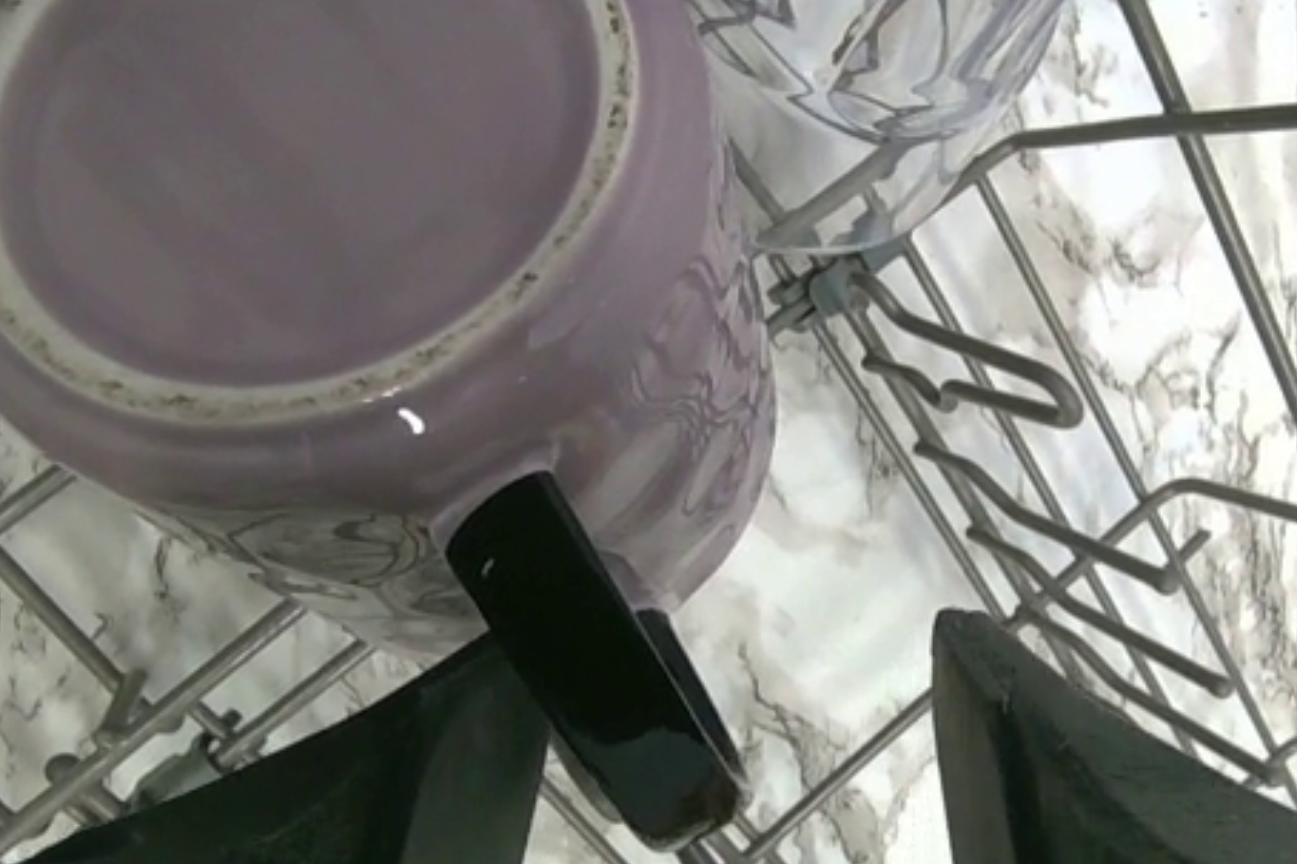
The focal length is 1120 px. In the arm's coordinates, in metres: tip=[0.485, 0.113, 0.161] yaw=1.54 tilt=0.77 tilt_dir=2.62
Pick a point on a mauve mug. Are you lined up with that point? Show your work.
Mauve mug: pixel (334, 240)
Spot straight below the gripper: (697, 603)
Error right in the picture ≈ -0.047 m
Error up in the picture ≈ 0.052 m
Picture right, in the arm's axes = (cos(yaw), sin(yaw)) = (cos(1.54), sin(1.54)) = (0.031, 1.000)
Picture up, in the arm's axes = (-sin(yaw), cos(yaw)) = (-1.000, 0.031)
Move = error right × picture right + error up × picture up = -0.047 × (0.031, 1.000) + 0.052 × (-1.000, 0.031) = (-0.053, -0.045) m
Target = tip + move = (0.485, 0.113) + (-0.053, -0.045) = (0.432, 0.068) m
Length of the move = √((-0.053)² + (-0.045)²) = 0.070 m
Lined up (within 0.02 m)? 0.070 ≥ 0.02, so no
